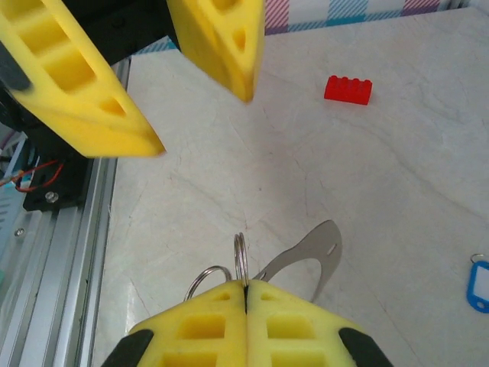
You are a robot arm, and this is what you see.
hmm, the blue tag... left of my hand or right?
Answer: Right.
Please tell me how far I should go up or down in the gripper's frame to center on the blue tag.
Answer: Down: 13.1 cm.
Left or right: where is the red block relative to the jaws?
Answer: Right.
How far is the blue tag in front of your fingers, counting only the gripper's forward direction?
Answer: 12.2 cm.
